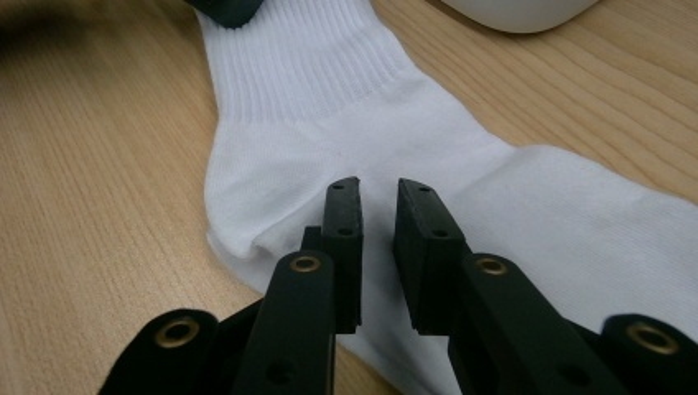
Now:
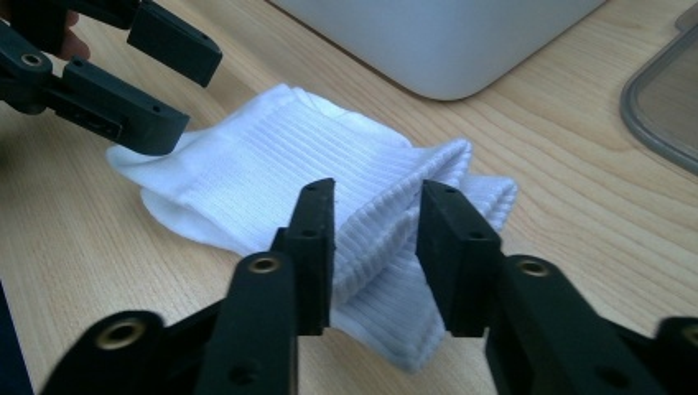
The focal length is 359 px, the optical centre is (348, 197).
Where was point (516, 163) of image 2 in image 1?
[612, 119]
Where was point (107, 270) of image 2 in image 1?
[76, 233]
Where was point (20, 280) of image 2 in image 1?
out of view
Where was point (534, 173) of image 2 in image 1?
[637, 132]
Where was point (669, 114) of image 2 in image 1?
out of view
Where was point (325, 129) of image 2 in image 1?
[362, 62]
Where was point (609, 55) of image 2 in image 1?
out of view
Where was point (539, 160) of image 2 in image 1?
[643, 115]
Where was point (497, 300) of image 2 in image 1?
on the gripper
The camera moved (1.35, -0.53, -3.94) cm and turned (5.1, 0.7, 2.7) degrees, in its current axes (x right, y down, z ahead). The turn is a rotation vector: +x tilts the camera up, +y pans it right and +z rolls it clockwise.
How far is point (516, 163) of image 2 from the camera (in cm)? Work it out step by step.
In image 1: (612, 119)
Lens distortion: small
With the camera's turn undone = (612, 119) rotated by (-5.1, -0.7, -2.7) degrees = (598, 141)
Disparity in x = 598 - 516 = 82 px
Pixels from centre = 598 - 348 = 250 px
Depth = (focal length · move right - pixels from centre · move ahead) / disparity = (359 · 1.35 - 250 · (-3.94)) / 82 = (484.65 - (-985)) / 82 = 1469.65 / 82 = 17.9 cm
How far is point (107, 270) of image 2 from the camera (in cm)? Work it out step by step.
In image 1: (76, 233)
Lens distortion: small
With the camera's turn undone = (76, 233) rotated by (-5.1, -0.7, -2.7) degrees = (68, 279)
Disparity in x = 68 - 107 = -39 px
Pixels from centre = 68 - 348 = -280 px
Depth = (focal length · move right - pixels from centre · move ahead) / disparity = (359 · 1.35 - (-280) · (-3.94)) / (-39) = (484.65 - 1103.2) / (-39) = -618.55 / (-39) = 15.9 cm
